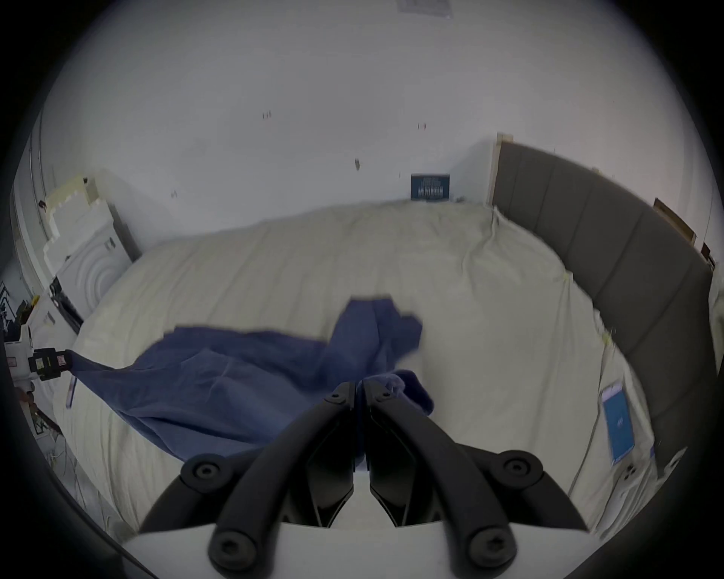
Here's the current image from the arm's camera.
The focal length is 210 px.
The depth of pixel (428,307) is 15.0 in.
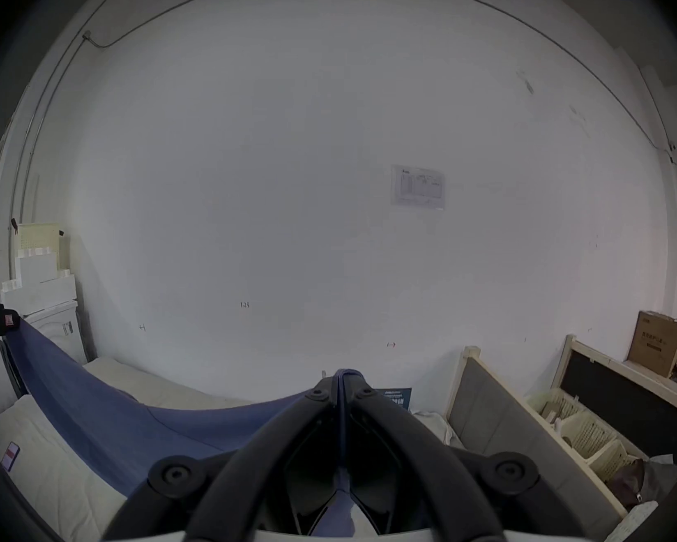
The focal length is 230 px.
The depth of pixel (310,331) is 35.8 in.
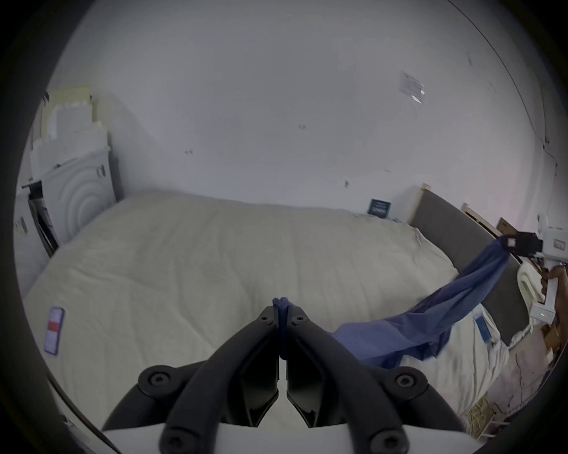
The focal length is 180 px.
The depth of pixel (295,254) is 25.7 in.
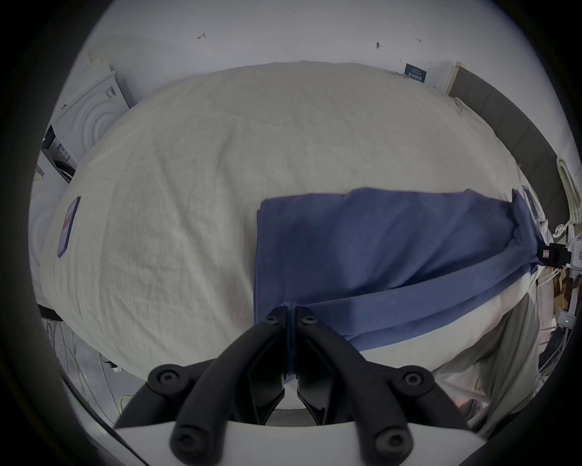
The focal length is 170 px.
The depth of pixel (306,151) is 8.2 in.
